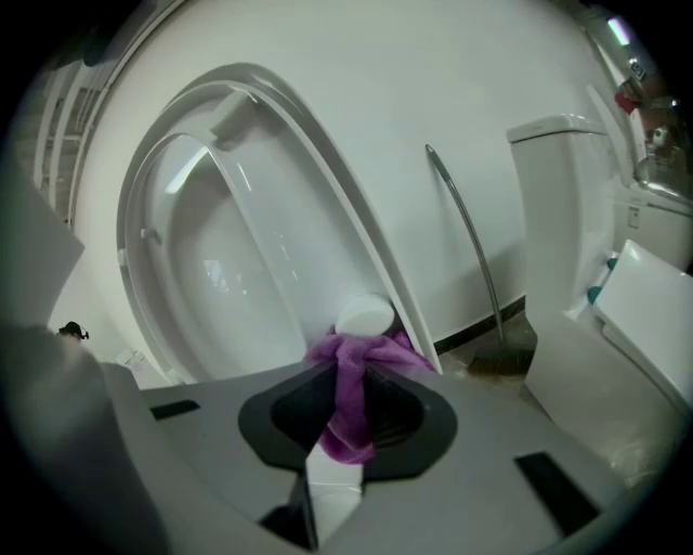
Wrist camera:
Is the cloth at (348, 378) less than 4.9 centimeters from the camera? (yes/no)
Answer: no
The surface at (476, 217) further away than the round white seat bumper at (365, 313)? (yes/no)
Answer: yes
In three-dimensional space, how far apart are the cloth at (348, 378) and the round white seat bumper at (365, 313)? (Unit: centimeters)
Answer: 4.6 centimeters
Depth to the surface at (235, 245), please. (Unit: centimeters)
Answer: 17.1 centimeters
